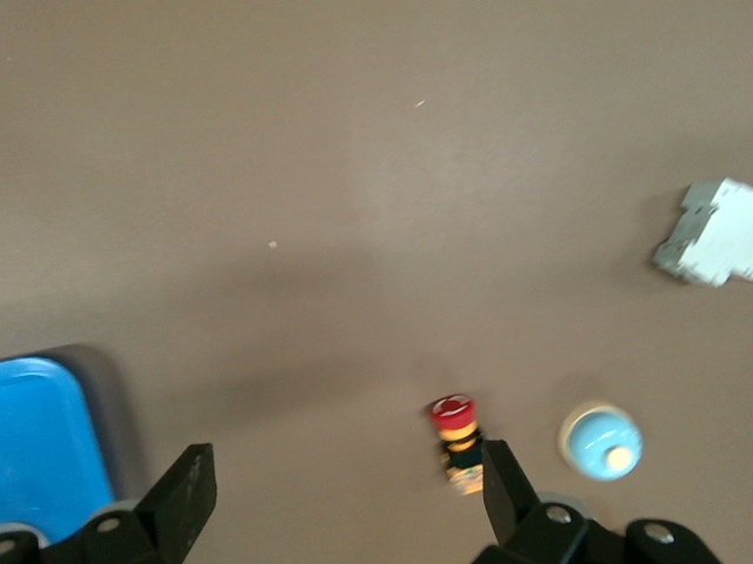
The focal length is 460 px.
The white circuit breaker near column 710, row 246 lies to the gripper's right.
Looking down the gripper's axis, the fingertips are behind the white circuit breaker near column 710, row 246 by 204 millimeters.
